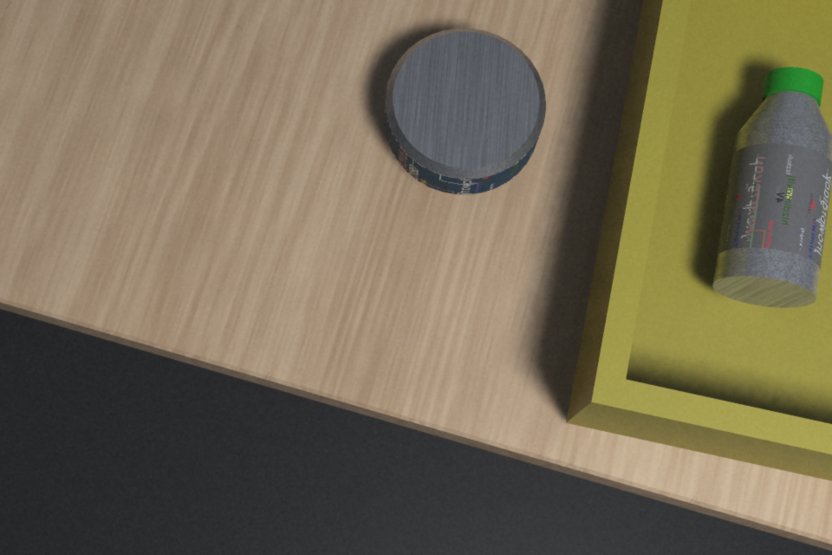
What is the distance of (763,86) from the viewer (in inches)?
25.72

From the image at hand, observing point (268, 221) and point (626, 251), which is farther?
point (268, 221)

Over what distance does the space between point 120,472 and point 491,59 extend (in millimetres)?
841

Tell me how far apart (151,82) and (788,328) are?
0.370 metres

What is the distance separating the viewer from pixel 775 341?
617 millimetres

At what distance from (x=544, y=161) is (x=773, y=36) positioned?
0.151 m

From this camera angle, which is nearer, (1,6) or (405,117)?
(405,117)

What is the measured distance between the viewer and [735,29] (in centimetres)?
66.2

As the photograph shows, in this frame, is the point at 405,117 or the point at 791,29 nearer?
the point at 405,117

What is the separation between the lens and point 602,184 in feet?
2.098

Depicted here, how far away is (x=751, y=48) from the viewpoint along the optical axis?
25.94 inches

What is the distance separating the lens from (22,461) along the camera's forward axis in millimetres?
1297

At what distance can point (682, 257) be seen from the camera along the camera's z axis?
24.69 inches

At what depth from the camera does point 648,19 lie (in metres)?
0.625

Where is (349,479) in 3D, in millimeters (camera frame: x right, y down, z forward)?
(-74, 226, 1303)

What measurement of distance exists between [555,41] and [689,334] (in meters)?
0.181

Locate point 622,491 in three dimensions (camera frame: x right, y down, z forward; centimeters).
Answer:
(23.1, 23.9, 130.8)
